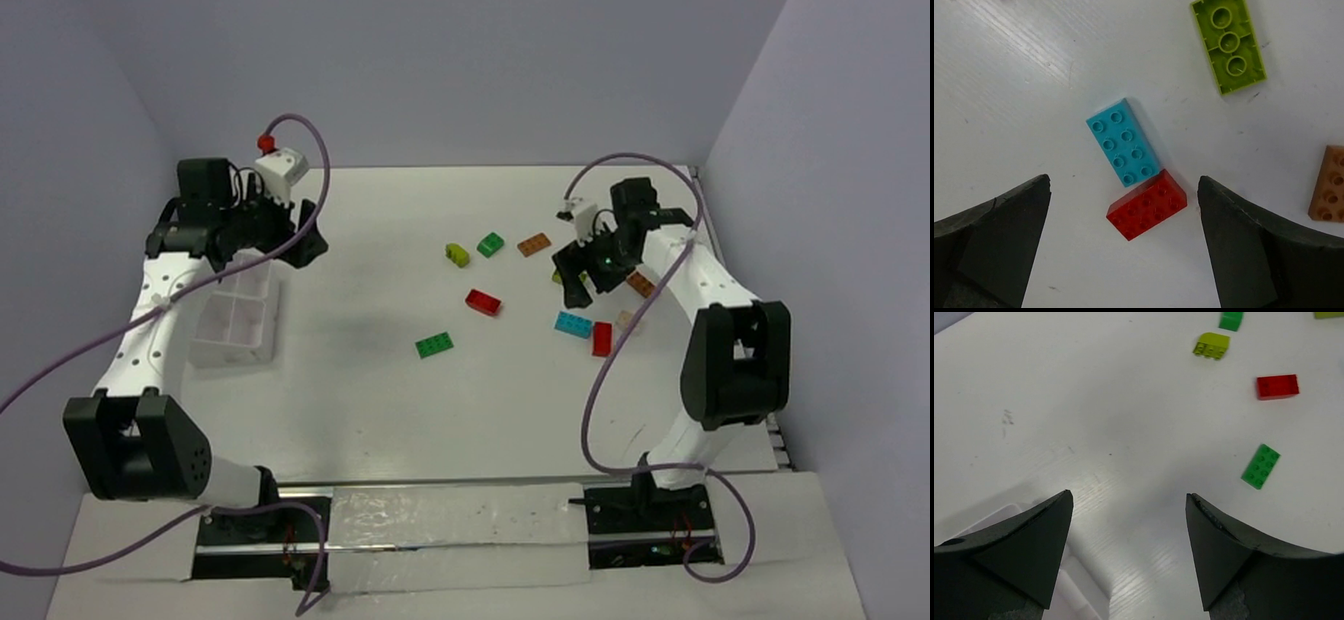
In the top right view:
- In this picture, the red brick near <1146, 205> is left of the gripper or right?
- Right
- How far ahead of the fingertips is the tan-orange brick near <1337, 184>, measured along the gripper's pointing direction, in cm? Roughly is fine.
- About 4 cm
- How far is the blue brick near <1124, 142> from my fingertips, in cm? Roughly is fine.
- About 7 cm
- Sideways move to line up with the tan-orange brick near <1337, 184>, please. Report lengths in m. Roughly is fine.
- 0.16 m right
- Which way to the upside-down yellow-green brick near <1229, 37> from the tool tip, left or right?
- Right
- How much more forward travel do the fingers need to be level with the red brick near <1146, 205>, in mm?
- About 33 mm
